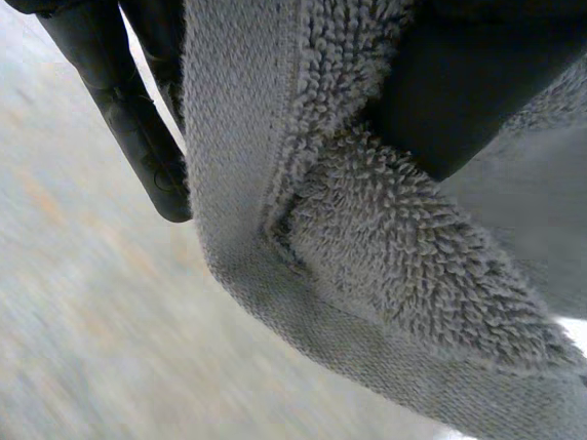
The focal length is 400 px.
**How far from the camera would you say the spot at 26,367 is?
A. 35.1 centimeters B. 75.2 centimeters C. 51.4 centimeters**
C

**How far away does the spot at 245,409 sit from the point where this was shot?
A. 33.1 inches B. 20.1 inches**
B

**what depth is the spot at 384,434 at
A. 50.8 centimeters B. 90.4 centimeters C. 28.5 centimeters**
A

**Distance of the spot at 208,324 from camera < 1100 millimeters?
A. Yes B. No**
A

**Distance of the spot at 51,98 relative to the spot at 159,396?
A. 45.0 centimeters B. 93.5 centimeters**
A

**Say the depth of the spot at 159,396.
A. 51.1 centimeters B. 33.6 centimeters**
A

